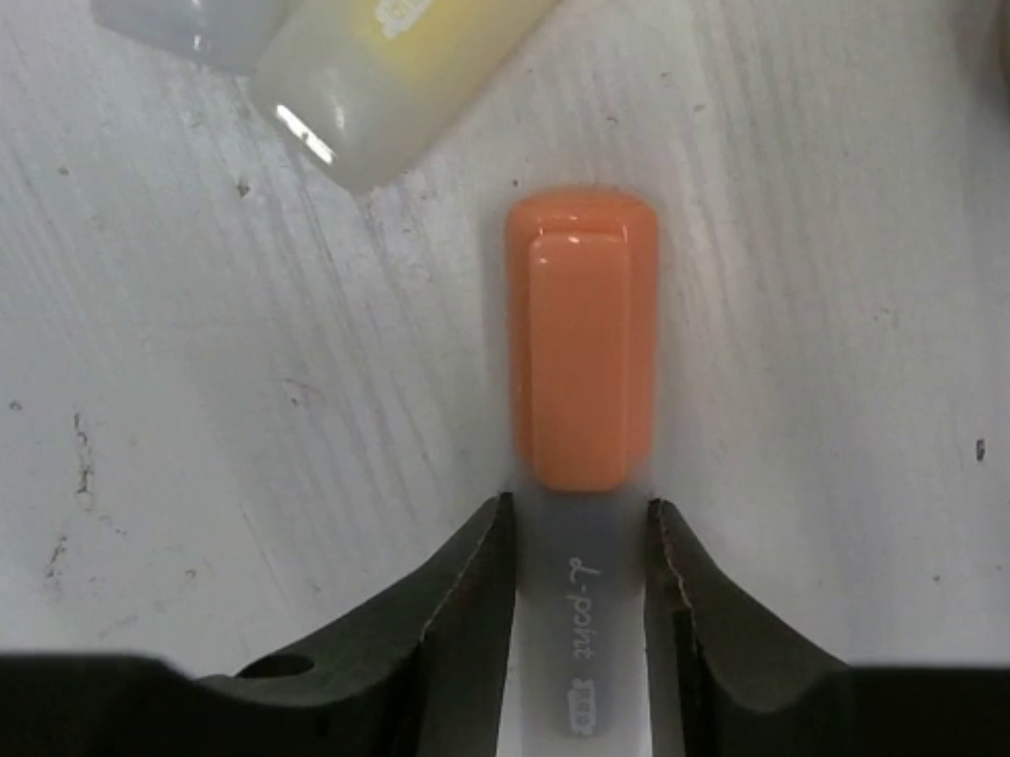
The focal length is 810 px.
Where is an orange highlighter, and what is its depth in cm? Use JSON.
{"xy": [584, 251], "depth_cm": 11.5}
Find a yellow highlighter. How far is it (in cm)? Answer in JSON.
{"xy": [400, 34], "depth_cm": 10.9}
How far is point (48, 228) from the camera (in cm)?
12.6
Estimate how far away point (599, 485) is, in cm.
12.8
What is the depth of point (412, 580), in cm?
10.3
